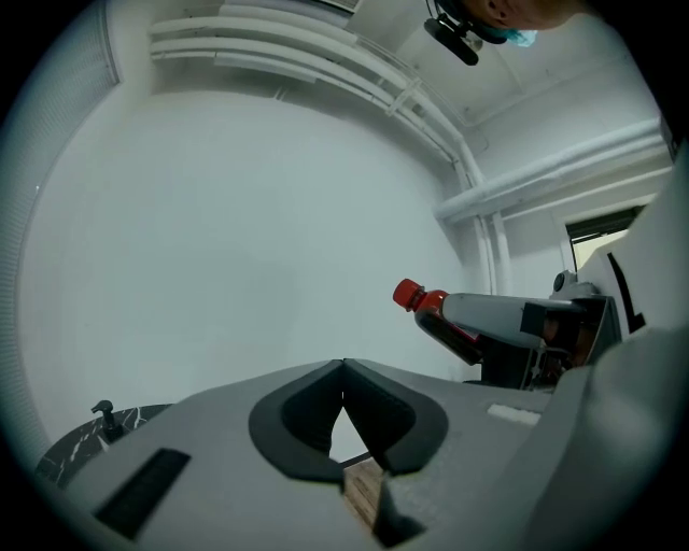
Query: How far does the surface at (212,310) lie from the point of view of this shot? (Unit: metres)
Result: 0.572 metres
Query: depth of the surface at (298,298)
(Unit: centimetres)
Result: 75.3 centimetres
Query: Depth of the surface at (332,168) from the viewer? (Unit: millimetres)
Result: 949 millimetres
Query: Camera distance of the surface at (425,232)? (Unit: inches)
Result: 49.4 inches
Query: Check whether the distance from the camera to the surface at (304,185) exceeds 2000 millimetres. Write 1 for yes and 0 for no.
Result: 0
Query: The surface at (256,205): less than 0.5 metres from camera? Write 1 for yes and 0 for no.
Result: 0
